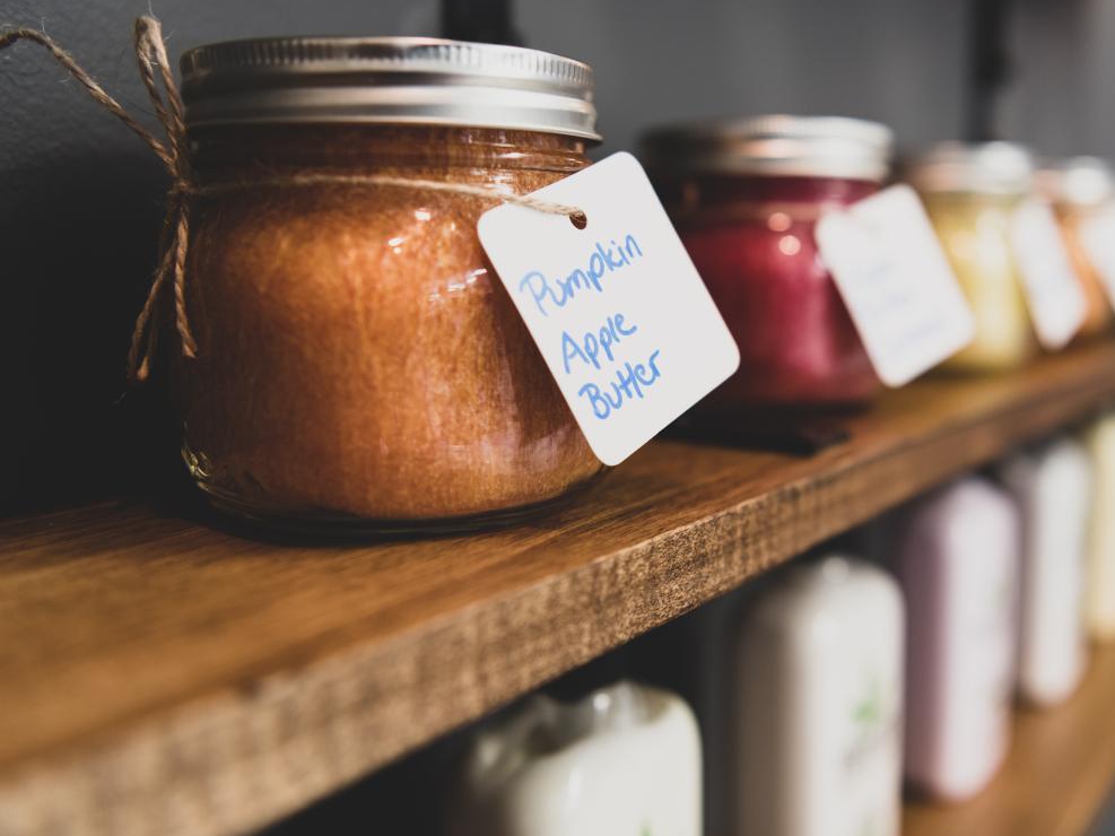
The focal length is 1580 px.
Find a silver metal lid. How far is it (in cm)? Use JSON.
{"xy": [386, 81], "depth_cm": 27.1}
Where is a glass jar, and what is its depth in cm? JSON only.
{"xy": [372, 282], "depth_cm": 26.9}
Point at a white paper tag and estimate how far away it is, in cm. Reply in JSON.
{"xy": [611, 305], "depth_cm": 29.4}
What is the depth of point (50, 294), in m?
0.322
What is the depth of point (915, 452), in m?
0.391
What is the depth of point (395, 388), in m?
0.271
